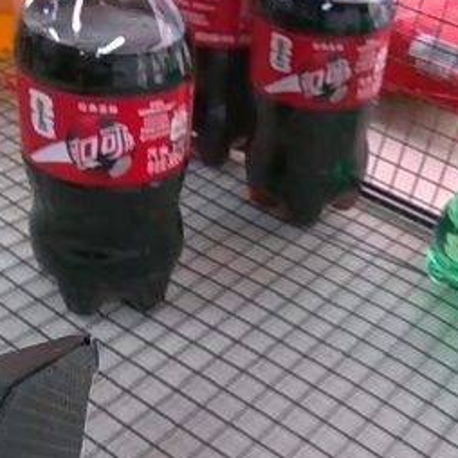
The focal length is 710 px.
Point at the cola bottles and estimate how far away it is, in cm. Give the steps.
Location: (105, 116)
Endpoints: (19, 106), (192, 97)
Size in pixels = sqrt((192 - 19)**2 + (106 - 97)**2) = 173 px
True size ~ 5.9 cm
Depth = focal length * true size / size in pixels = 710 * 5.9 / 173 = 24.2 cm
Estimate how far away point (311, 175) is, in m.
0.345
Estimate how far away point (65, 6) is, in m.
0.224
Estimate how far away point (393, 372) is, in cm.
29.6
